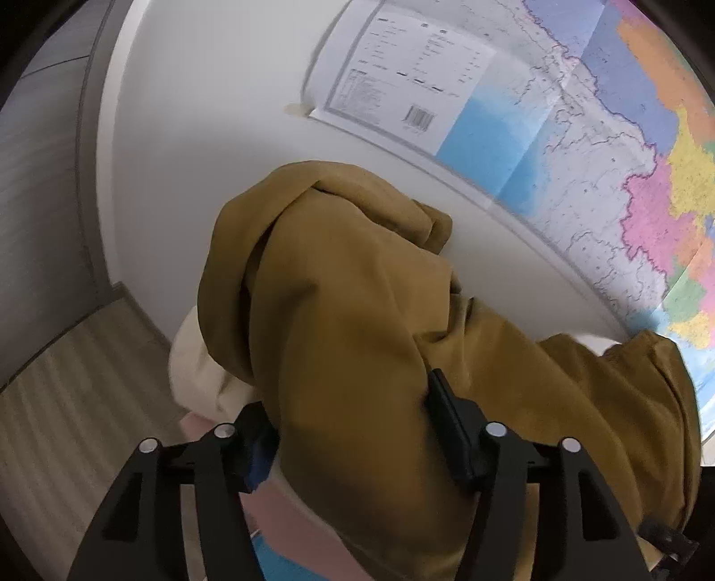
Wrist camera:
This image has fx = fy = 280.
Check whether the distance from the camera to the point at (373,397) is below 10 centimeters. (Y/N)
Y
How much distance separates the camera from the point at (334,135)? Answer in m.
Close to 0.28 meters.
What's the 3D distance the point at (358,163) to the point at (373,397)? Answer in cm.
Roughly 28 centimeters in a straight line.
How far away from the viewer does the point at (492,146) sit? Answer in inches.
Maybe 8 inches.
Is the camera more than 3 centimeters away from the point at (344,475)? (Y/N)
Y
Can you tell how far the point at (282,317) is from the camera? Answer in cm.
Maybe 9 centimeters.
